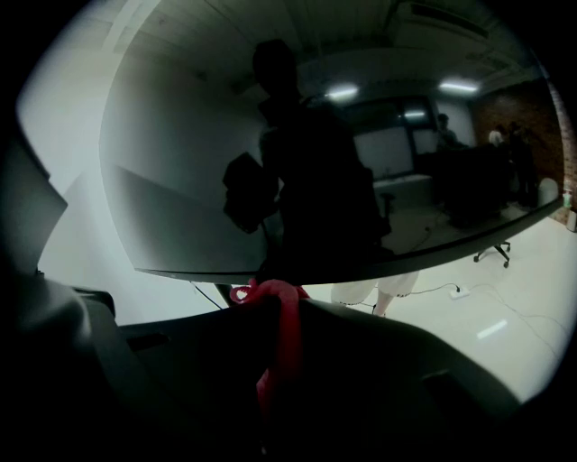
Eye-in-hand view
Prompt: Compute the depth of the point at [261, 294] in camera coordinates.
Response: 0.109 m

